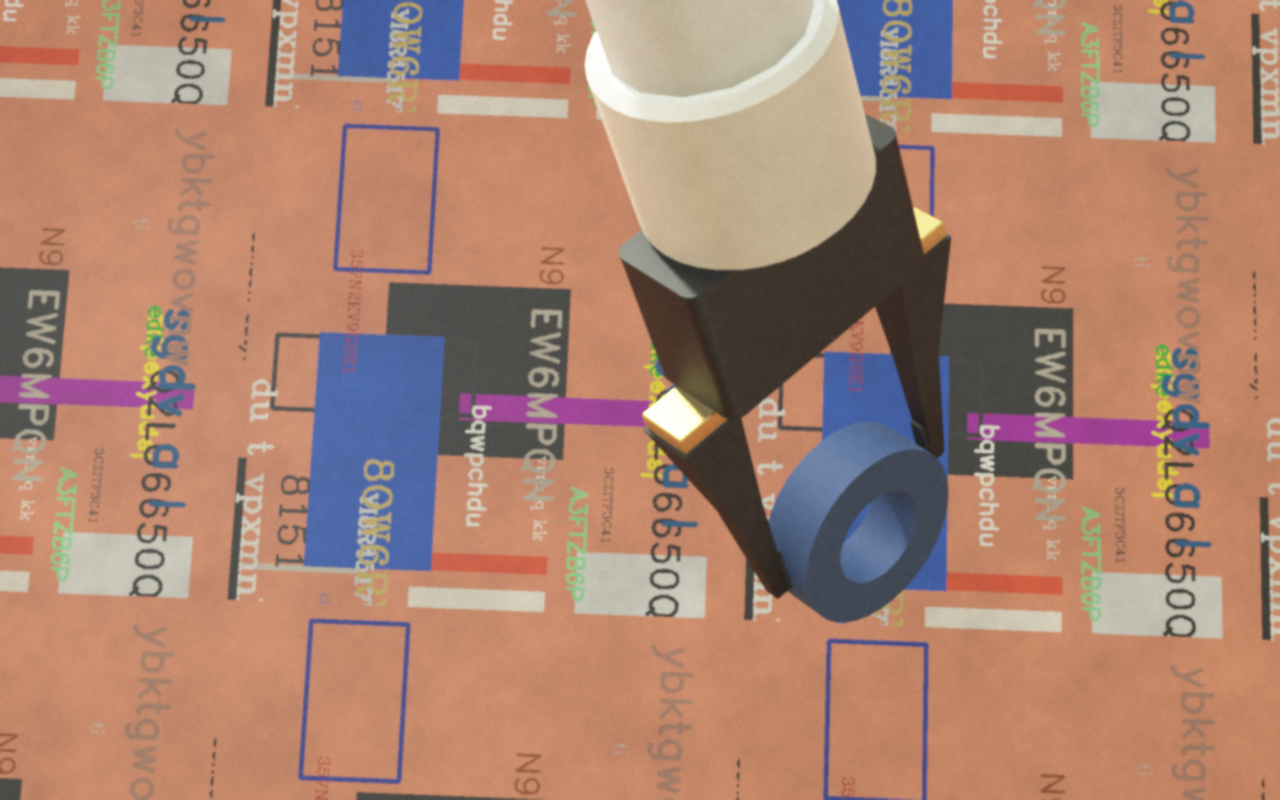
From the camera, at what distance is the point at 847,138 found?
530mm

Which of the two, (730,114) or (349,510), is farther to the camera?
(349,510)

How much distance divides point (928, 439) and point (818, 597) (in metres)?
0.060

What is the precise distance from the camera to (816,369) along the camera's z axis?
1552mm

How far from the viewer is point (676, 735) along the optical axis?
4.926 ft

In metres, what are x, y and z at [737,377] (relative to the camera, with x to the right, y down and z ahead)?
(0.026, -0.006, 0.565)

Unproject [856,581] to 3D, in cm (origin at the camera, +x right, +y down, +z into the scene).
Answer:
(6.6, 5.6, 65.7)

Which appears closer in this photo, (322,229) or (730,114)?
(730,114)

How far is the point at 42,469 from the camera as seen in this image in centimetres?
153.7

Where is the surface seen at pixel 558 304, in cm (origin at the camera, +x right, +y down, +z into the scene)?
(-5.9, -7.0, 156.1)

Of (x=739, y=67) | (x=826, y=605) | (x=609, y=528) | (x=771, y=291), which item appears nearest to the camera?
(x=739, y=67)

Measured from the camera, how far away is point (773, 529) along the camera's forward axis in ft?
2.110

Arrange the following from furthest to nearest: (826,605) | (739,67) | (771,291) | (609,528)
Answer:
(609,528) > (826,605) > (771,291) > (739,67)

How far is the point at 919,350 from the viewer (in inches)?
24.81

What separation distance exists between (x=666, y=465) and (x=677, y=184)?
1020 millimetres

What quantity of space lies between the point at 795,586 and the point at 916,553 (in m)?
0.047

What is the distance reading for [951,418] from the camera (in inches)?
60.86

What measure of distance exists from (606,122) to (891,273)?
102 millimetres

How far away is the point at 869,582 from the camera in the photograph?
659 millimetres

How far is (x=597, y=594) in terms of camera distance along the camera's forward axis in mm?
1520

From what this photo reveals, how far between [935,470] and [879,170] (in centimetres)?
12.5

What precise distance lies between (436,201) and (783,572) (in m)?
0.976

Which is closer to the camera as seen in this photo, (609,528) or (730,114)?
(730,114)
